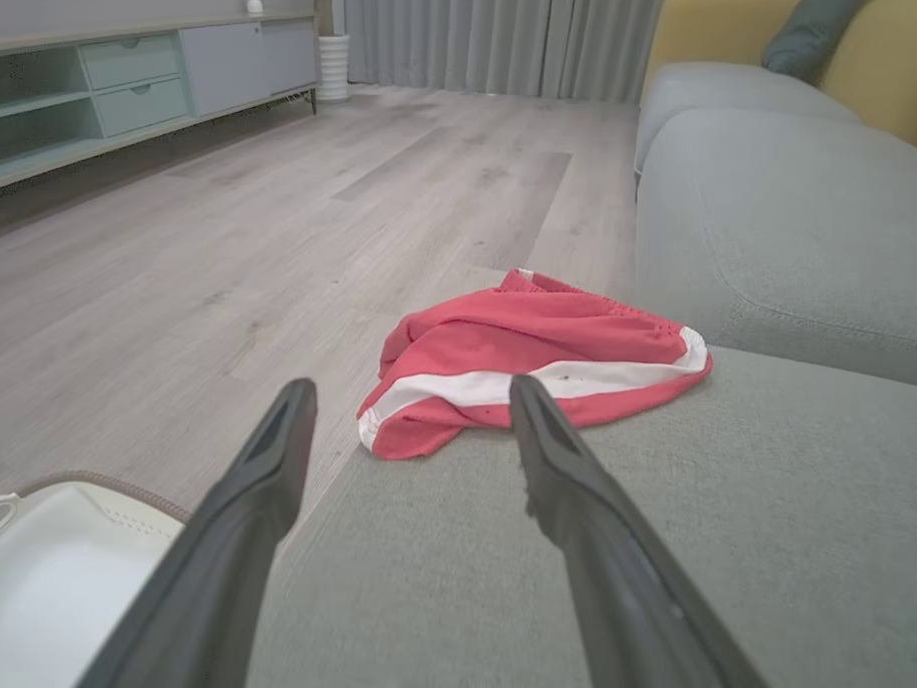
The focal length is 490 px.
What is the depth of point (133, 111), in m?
1.753
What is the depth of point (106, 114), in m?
1.661
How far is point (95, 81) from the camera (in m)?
1.594
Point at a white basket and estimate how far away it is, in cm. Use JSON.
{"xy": [29, 588], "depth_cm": 50.4}
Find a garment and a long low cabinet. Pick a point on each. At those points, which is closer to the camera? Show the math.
Garment: pixel (529, 359), depth ≈ 35.0 cm
Long low cabinet: pixel (19, 96), depth ≈ 152.1 cm
Comparison: 35.0 < 152.1
Closer to the camera: garment
